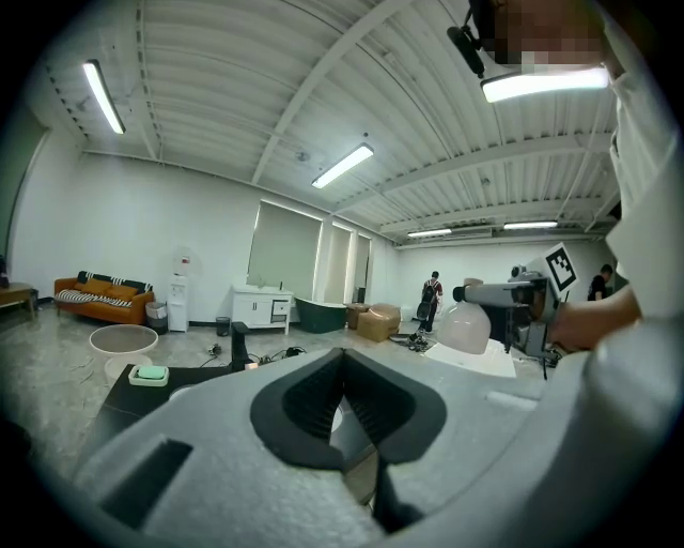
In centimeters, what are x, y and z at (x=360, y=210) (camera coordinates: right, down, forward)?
(47.3, -157.8, 396.1)

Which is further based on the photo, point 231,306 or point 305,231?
point 305,231

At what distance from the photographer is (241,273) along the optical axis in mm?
2784

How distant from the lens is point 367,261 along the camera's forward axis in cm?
508.4

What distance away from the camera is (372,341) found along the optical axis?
3.01 meters

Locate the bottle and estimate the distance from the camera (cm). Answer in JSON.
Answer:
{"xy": [466, 326], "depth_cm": 18.6}

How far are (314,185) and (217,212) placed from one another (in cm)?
186.9

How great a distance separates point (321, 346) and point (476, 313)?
2.74 metres

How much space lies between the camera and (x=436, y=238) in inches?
186.41

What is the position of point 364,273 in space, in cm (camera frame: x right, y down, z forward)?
(71.9, 4.9, 504.8)

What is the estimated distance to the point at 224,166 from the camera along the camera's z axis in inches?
87.53

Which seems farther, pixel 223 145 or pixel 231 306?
pixel 231 306

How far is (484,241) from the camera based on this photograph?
3.53m

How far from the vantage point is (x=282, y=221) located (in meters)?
3.33

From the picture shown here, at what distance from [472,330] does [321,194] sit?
367.5 centimetres

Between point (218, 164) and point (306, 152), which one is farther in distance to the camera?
point (218, 164)

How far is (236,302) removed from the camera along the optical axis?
90.33 inches

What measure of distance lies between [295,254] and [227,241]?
144.9 cm
